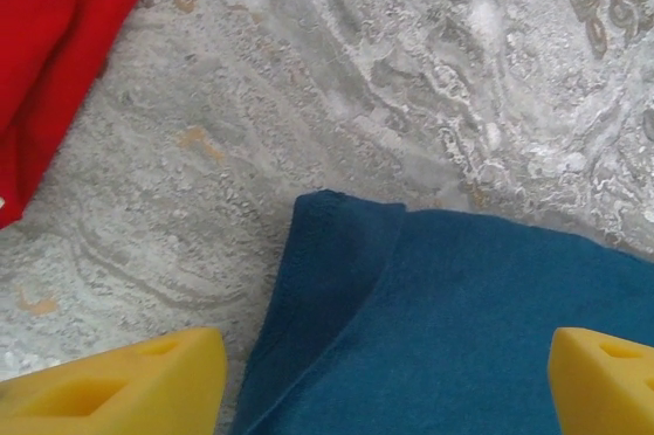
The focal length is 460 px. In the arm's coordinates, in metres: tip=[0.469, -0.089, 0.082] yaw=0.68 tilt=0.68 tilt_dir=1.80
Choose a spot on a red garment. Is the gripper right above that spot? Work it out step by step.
Red garment: at (70, 6)
Where the gripper would land: (325, 318)
Error right in the picture: about -0.074 m
Error up in the picture: about 0.085 m
Picture right, in the arm's axes = (cos(yaw), sin(yaw)) = (cos(0.68), sin(0.68)) = (0.778, 0.629)
Picture up, in the arm's axes = (-sin(yaw), cos(yaw)) = (-0.629, 0.778)
Move = error right * picture right + error up * picture up = -0.074 * (0.778, 0.629) + 0.085 * (-0.629, 0.778) = (-0.111, 0.020) m
Goal = tip + move = (0.469, -0.089) + (-0.111, 0.020) = (0.358, -0.069) m
Distance to move = sqrt((-0.111)^2 + 0.020^2) = 0.113 m
Lined up (within 0.02 m)? 0.113 >= 0.02, so no
